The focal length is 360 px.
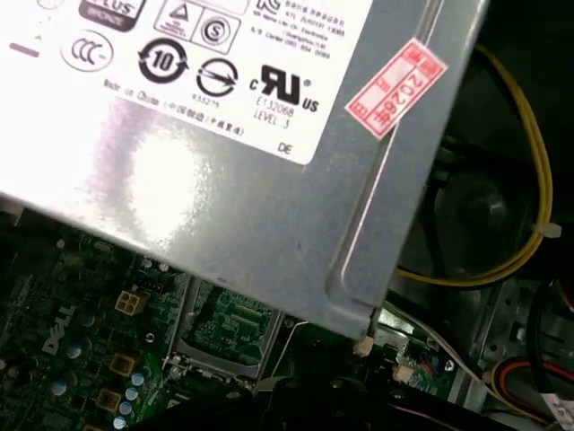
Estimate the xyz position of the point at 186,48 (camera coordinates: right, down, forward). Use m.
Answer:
(-0.015, -0.025, 0.051)

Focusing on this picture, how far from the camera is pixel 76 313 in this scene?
183mm

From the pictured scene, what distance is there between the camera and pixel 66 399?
7.05 inches

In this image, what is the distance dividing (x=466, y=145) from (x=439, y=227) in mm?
47

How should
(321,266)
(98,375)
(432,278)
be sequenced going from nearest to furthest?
1. (321,266)
2. (432,278)
3. (98,375)

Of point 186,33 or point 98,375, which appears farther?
point 98,375

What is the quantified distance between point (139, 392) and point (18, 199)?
0.522 ft

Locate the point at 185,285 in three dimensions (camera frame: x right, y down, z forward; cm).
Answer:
(-5.4, 3.4, 18.6)

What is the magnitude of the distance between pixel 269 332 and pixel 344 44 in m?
0.158

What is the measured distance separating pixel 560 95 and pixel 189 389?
0.206 m

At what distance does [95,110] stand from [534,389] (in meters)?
0.199

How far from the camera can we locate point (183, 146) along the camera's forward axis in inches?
1.94

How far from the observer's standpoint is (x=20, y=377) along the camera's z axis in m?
0.178

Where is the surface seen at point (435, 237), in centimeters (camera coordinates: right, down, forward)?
(8.3, 1.0, 19.8)

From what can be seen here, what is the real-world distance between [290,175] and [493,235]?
7.63 inches

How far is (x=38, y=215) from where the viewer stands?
0.560 feet

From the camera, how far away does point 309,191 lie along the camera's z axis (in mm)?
49

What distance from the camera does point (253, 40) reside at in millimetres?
51

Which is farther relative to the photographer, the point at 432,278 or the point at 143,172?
the point at 432,278

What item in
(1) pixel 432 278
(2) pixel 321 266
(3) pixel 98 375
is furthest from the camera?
(3) pixel 98 375

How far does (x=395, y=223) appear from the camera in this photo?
48mm

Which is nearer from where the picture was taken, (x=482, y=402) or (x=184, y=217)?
(x=184, y=217)

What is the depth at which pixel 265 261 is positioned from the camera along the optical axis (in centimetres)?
4.8
